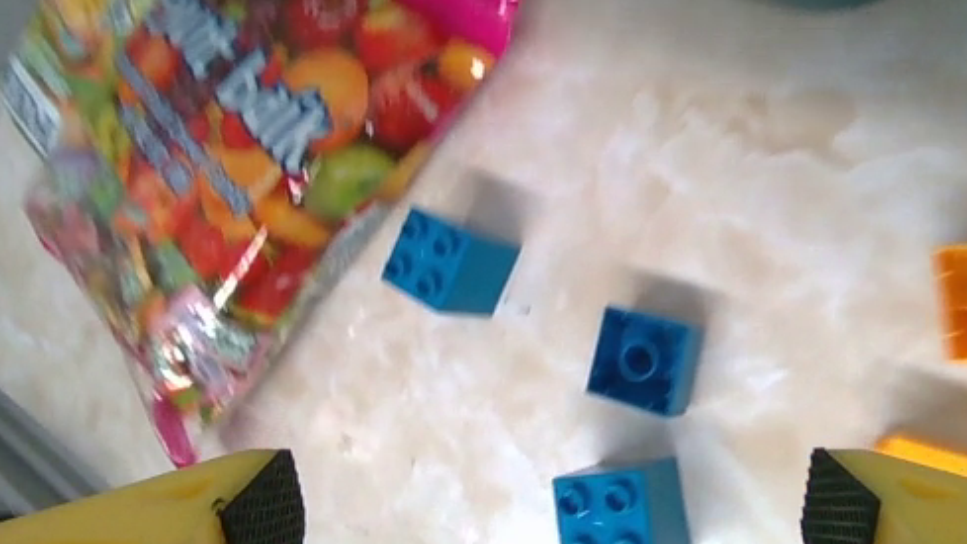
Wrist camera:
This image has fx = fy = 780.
Which way should a virtual pan shift the view, left or right, so that the blue lego at x=643, y=353 drifts toward the edge?
=> left
A graduated filter darkens the photo progressively toward its top edge. Which of the blue lego at x=643, y=353 or the blue brick at x=621, y=517 gets darkened more?
=> the blue lego
